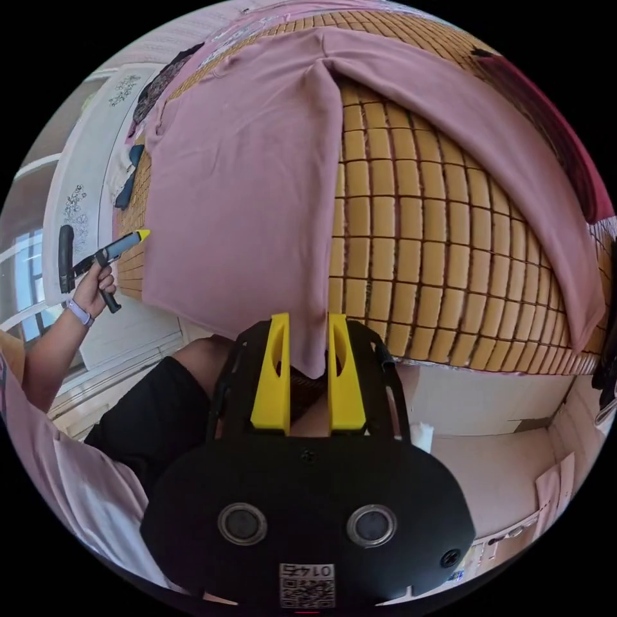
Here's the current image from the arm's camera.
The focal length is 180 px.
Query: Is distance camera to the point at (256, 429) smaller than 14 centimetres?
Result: Yes.
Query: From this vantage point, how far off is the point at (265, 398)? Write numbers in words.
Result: Seven centimetres.
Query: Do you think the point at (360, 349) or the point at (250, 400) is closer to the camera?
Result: The point at (250, 400).
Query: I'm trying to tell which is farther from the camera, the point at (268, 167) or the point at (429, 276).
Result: The point at (268, 167).
